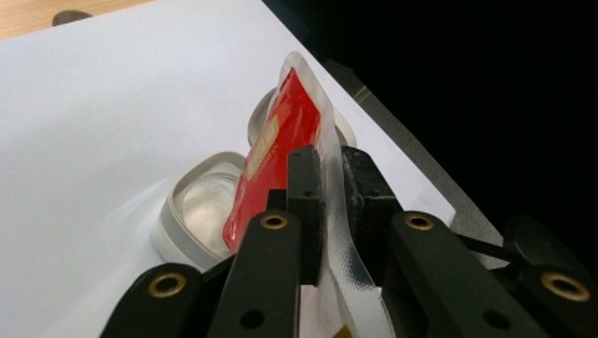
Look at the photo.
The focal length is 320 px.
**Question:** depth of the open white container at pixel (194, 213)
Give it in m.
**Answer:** 0.313

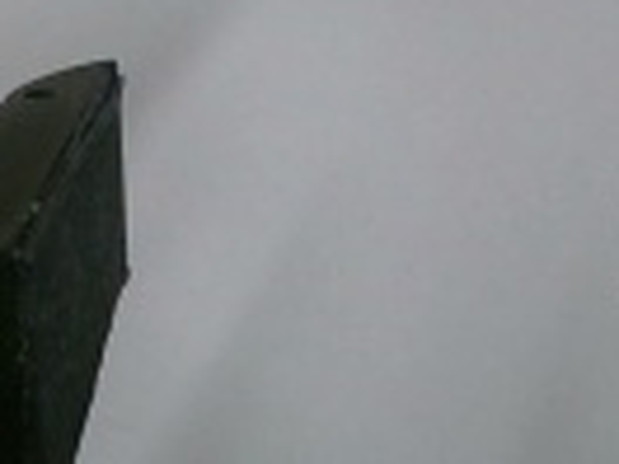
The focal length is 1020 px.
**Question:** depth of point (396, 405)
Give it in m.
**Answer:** 0.188

